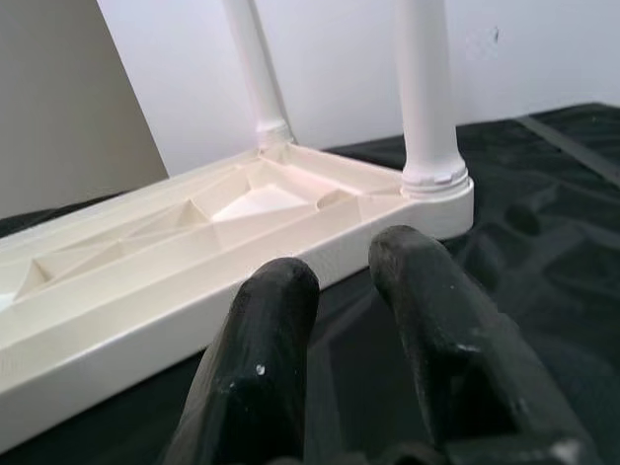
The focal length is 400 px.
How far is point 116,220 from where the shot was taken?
1.418ft

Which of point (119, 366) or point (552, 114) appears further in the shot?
point (552, 114)

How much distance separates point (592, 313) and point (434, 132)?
0.426ft

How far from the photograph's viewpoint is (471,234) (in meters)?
0.269

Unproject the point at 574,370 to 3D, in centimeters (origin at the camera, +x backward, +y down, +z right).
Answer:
(-15.7, 5.4, 10.3)

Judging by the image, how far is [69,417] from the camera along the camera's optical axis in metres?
0.200

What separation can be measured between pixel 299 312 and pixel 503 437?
0.132 feet

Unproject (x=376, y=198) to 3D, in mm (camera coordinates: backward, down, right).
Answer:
(-281, -24, 47)

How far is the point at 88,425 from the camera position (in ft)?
0.637

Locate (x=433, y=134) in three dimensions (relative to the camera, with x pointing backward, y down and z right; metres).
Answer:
(-0.249, -0.061, 0.077)

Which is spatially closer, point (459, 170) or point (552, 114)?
point (459, 170)

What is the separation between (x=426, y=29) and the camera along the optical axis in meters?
0.225

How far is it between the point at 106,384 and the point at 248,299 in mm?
176

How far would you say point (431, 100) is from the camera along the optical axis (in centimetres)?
24.1

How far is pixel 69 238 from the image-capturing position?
406 millimetres

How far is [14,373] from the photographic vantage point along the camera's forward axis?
19.9cm

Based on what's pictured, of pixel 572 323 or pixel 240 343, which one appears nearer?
pixel 240 343

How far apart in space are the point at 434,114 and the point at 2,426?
280 mm

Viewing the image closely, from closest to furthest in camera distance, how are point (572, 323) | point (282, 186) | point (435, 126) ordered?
point (572, 323) → point (435, 126) → point (282, 186)

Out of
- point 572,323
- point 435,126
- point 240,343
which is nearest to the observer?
point 240,343

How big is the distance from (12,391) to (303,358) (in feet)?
0.609

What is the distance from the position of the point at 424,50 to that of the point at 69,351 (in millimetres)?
261

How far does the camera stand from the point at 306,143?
1.954 ft
